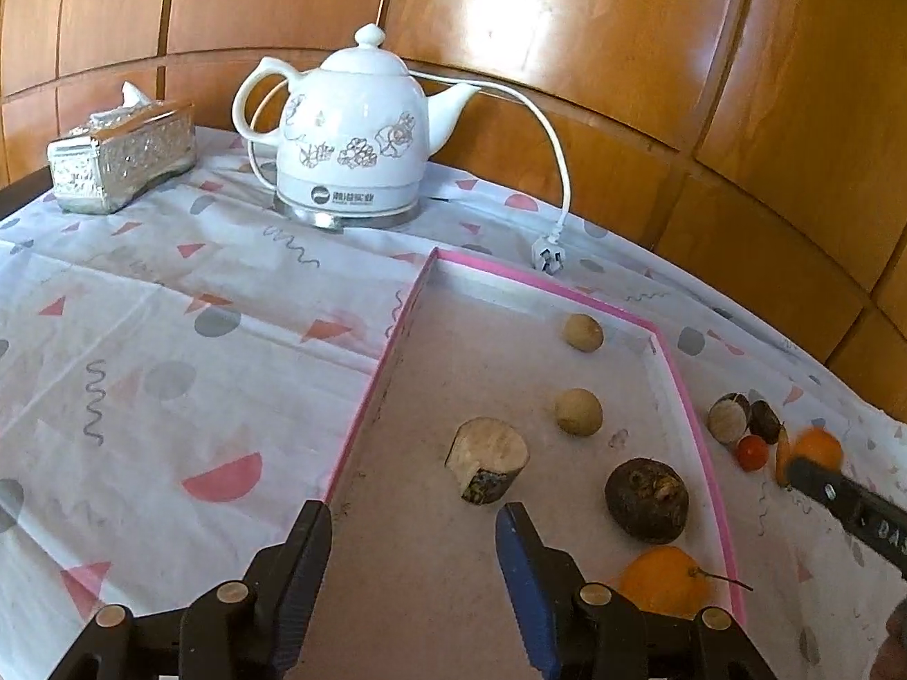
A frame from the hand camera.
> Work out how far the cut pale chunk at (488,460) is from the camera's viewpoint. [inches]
6.8 in
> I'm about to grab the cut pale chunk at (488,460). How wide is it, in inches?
1.2 in
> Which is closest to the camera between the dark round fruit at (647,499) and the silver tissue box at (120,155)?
The dark round fruit
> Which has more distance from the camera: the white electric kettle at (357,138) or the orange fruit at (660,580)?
The white electric kettle
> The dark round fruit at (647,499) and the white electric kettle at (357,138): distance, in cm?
33.6 cm
